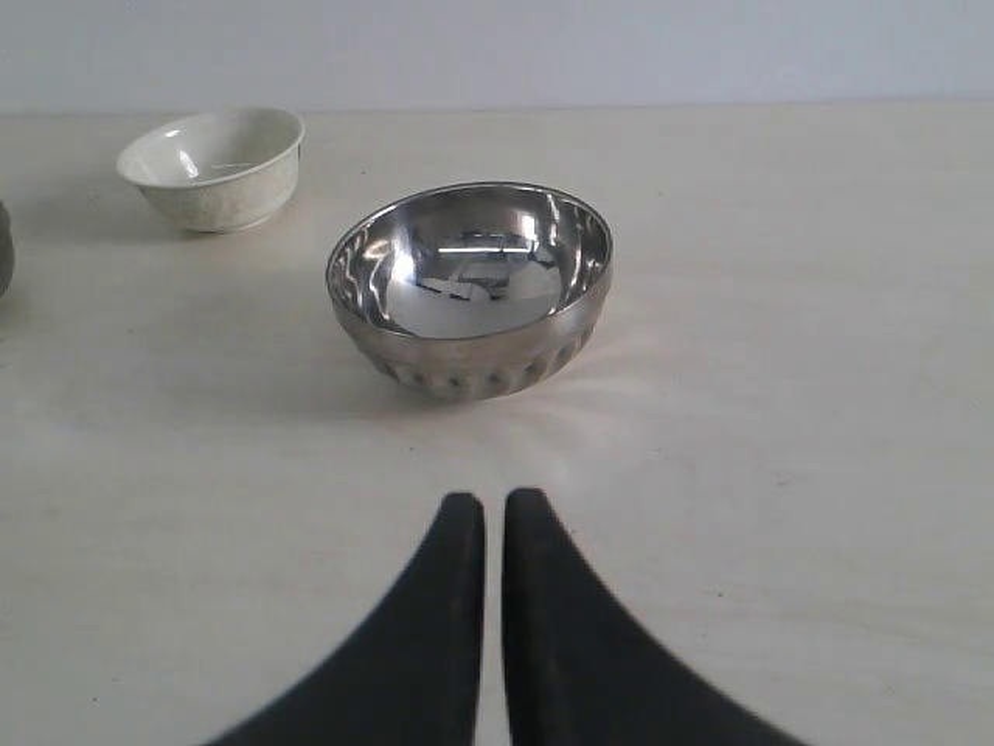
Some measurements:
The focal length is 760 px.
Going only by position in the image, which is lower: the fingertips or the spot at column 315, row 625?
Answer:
the spot at column 315, row 625
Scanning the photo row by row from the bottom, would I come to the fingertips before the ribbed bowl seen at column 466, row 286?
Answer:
yes
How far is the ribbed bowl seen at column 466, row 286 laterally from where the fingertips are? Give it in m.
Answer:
0.011 metres to the left
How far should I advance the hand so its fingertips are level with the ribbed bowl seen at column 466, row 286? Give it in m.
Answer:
0.268 metres
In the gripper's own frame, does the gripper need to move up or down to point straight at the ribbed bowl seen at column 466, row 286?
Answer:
down
